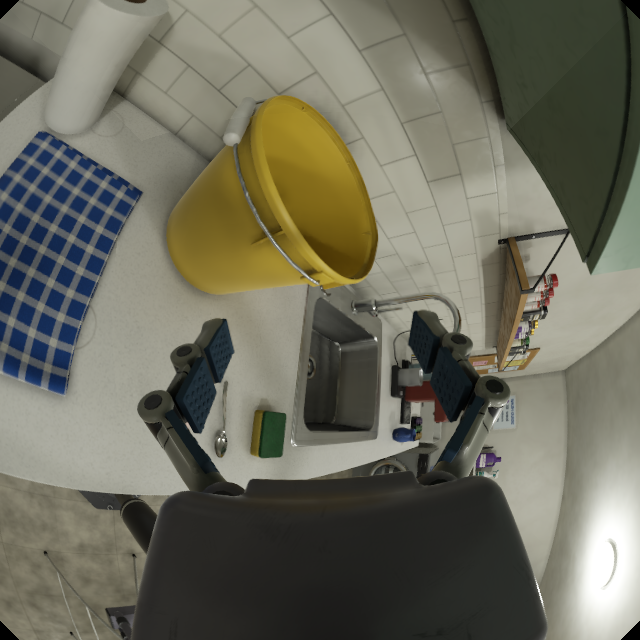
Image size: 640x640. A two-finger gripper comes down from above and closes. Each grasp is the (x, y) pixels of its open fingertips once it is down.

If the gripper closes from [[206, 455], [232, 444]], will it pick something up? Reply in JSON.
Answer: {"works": true}

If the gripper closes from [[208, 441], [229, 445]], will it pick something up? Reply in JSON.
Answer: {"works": true}

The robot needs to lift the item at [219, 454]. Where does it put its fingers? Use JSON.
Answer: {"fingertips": [[208, 439], [230, 444]]}

